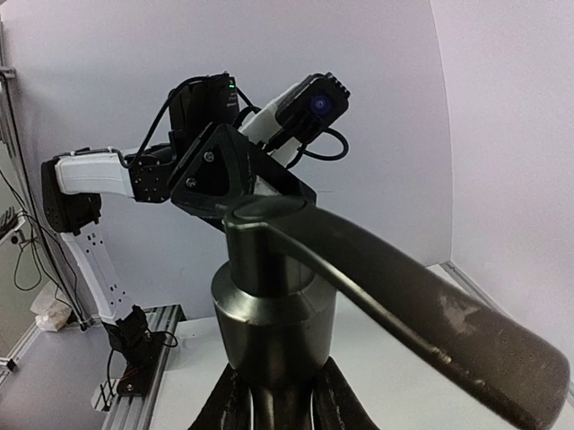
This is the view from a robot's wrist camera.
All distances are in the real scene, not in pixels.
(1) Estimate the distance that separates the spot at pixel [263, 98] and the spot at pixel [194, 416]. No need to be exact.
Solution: 63 cm.
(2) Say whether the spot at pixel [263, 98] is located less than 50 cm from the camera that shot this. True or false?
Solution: False.
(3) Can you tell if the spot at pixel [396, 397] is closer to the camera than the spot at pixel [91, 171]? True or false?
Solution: False.
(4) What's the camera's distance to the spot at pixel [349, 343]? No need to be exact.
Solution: 57 cm.
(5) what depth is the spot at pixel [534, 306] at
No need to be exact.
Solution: 43 cm.
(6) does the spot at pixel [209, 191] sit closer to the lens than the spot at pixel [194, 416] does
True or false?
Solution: True.
